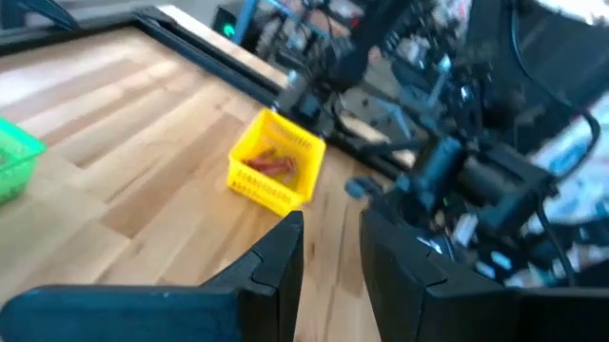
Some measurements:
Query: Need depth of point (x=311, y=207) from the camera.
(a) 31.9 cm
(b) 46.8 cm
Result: b
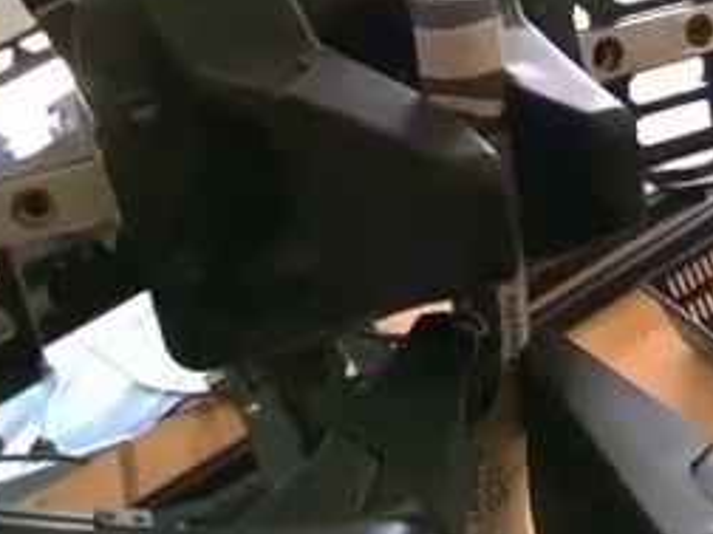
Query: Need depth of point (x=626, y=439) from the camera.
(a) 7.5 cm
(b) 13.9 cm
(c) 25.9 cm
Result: a
